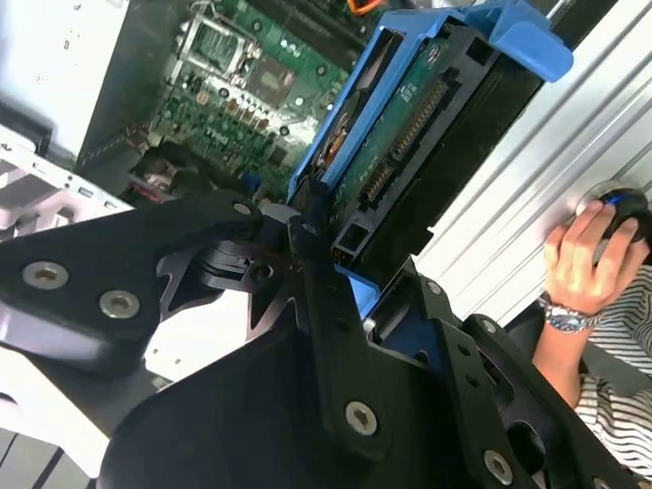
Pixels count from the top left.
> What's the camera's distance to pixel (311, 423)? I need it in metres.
approx. 0.065m
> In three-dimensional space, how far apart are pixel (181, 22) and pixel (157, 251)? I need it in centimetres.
approx. 37.0cm
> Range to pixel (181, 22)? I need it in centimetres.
approx. 37.4cm
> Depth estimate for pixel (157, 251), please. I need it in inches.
approx. 3.3in
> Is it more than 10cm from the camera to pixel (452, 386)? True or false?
false
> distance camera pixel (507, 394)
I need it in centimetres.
approx. 10.6cm
